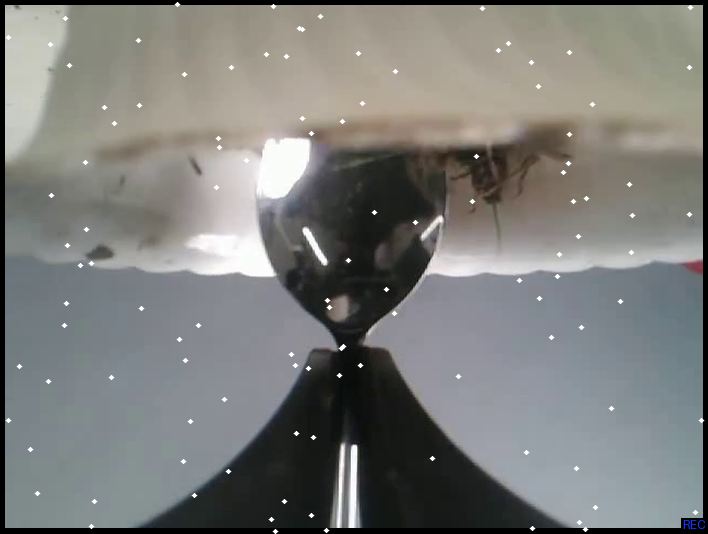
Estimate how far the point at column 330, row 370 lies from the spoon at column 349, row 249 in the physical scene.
Approximately 2.4 centimeters.

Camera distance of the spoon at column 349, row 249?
Approximately 10.9 centimeters.

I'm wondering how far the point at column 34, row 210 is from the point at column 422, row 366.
Approximately 56.7 centimeters.

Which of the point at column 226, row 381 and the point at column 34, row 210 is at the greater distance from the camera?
The point at column 226, row 381.

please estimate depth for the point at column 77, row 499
Approximately 60.2 centimeters.

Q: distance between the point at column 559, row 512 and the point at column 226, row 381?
Approximately 39.2 centimeters.

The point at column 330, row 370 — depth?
Approximately 10.3 centimeters.

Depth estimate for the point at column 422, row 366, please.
Approximately 61.9 centimeters.

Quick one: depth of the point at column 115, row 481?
Approximately 60.9 centimeters.

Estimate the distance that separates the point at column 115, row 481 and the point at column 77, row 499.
Approximately 4.3 centimeters.

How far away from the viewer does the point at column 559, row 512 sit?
Approximately 58.0 centimeters.

